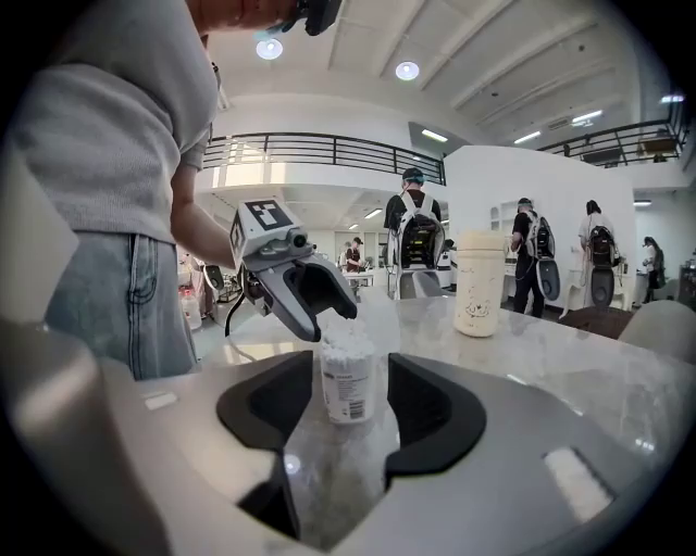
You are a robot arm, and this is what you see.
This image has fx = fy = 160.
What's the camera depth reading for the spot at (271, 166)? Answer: 2.68 meters
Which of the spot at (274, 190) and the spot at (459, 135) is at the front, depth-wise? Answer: the spot at (274, 190)
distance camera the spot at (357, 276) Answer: 3.52 meters
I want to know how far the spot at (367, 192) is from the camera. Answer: 3.61 meters
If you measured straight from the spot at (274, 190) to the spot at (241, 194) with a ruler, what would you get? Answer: 1.04 meters
